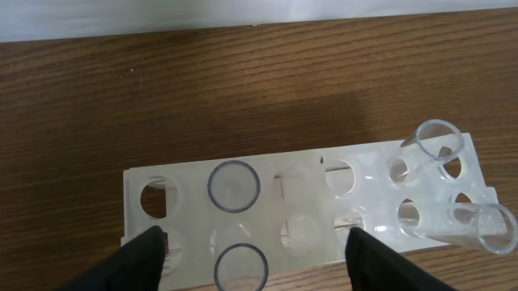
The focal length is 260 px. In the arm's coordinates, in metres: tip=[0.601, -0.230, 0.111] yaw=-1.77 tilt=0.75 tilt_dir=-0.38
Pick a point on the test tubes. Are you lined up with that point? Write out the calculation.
Test tubes: pixel (235, 185)
Spot straight below the gripper: (248, 238)
Gap right in the picture ≈ -0.007 m
Gap up in the picture ≈ 0.023 m
Picture right, in the arm's axes = (cos(yaw), sin(yaw)) = (cos(-1.77), sin(-1.77)) = (-0.198, -0.980)
Picture up, in the arm's axes = (-sin(yaw), cos(yaw)) = (0.980, -0.198)
Move = gap right × picture right + gap up × picture up = -0.007 × (-0.198, -0.980) + 0.023 × (0.980, -0.198) = (0.024, 0.002) m
New position = tip + move = (0.601, -0.230) + (0.024, 0.002) = (0.625, -0.228) m
Distance to move = √(0.024² + 0.002²) = 0.024 m
Lined up (within 0.02 m)? 0.024 ≥ 0.02, so no
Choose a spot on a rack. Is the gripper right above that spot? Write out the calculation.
Rack: pixel (303, 190)
Spot straight below the gripper: (248, 238)
Gap right in the picture ≈ 0.025 m
Gap up in the picture ≈ 0.022 m
Picture right, in the arm's axes = (cos(yaw), sin(yaw)) = (cos(-1.77), sin(-1.77)) = (-0.198, -0.980)
Picture up, in the arm's axes = (-sin(yaw), cos(yaw)) = (0.980, -0.198)
Move = gap right × picture right + gap up × picture up = 0.025 × (-0.198, -0.980) + 0.022 × (0.980, -0.198) = (0.017, -0.029) m
New position = tip + move = (0.601, -0.230) + (0.017, -0.029) = (0.618, -0.259) m
Distance to move = √(0.017² + (-0.029)²) = 0.034 m
Lined up (within 0.02 m)? 0.034 ≥ 0.02, so no
